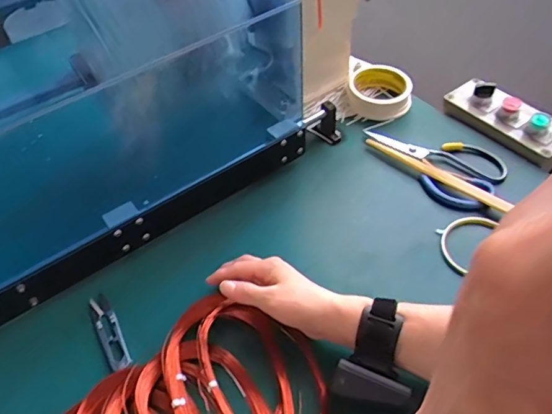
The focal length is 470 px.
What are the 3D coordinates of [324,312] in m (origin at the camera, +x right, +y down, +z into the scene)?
(0.045, 0.098, 0.433)

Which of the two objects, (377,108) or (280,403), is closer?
(280,403)

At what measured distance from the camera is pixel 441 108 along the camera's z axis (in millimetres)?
749

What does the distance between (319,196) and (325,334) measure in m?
0.26

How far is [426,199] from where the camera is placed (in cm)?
61.2

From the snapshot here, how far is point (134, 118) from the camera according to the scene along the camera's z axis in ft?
2.07

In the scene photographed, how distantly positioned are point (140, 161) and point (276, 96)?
242mm

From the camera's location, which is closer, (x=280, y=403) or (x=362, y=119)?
(x=280, y=403)

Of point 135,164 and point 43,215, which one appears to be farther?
point 43,215

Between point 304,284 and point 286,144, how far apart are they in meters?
0.24

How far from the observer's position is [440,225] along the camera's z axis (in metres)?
0.59

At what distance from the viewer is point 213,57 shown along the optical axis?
604 millimetres

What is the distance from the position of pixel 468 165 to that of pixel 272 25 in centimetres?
33.2

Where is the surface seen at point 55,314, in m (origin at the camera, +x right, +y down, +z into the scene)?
(-0.249, 0.121, 0.529)

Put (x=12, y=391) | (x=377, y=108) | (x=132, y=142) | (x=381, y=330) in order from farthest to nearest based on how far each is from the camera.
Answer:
(x=377, y=108) → (x=132, y=142) → (x=12, y=391) → (x=381, y=330)

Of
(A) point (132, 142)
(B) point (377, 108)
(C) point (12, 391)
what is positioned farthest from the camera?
(B) point (377, 108)

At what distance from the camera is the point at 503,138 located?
0.67 metres

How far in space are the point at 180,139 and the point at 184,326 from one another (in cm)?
28.2

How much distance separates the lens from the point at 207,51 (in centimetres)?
59.2

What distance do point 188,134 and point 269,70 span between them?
184 mm

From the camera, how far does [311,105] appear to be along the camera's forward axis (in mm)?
767

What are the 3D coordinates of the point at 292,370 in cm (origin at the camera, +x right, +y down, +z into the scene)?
(1.6, 16.1, 46.1)

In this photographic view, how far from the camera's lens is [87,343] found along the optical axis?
0.50m
